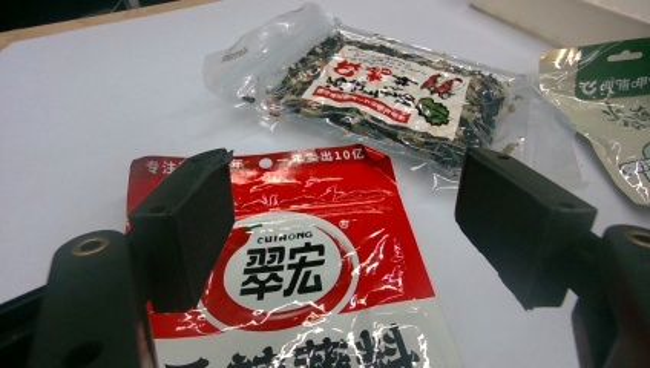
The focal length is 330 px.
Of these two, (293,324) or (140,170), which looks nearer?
(293,324)

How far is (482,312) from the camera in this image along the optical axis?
17.0 cm

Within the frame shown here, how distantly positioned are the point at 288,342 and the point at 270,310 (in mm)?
18

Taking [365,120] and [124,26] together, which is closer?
[365,120]

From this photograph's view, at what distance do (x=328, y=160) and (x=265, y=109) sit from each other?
0.243ft

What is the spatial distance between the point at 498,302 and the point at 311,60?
235 millimetres

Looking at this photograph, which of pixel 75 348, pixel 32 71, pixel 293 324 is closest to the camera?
pixel 75 348

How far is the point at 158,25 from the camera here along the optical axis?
1.166 feet

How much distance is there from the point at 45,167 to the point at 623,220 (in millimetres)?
382

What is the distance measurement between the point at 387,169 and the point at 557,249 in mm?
137

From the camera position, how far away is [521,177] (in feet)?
0.28

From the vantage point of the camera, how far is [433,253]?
0.19m

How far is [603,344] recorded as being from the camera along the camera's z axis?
61 mm

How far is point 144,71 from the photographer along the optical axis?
297 millimetres

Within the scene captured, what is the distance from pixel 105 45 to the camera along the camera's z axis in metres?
0.32

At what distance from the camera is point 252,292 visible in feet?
0.54

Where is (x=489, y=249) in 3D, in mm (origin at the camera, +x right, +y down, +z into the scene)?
(46, 18, 91)

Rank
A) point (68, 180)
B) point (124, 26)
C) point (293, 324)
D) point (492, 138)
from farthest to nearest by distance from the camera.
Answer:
point (124, 26)
point (492, 138)
point (68, 180)
point (293, 324)

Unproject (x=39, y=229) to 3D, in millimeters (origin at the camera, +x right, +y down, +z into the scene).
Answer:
(-160, 26, 185)

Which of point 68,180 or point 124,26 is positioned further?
point 124,26

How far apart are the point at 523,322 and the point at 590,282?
12.2cm

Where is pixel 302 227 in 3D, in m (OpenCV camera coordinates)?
(-0.012, 0.025, 0.186)

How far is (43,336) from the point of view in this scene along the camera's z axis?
50mm
